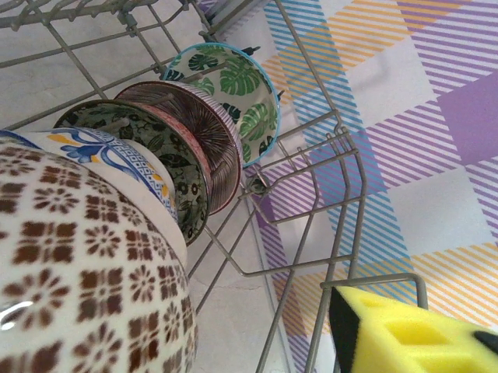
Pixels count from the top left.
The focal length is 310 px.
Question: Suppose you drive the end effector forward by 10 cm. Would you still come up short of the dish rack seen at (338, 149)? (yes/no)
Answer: Yes

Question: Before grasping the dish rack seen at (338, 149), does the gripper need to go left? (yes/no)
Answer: No

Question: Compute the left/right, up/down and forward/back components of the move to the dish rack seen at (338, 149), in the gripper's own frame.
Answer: 12.0 cm to the right, 6.1 cm down, 32.0 cm forward

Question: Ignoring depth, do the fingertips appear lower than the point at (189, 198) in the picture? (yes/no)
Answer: Yes

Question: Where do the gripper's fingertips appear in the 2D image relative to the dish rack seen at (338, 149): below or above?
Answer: Below

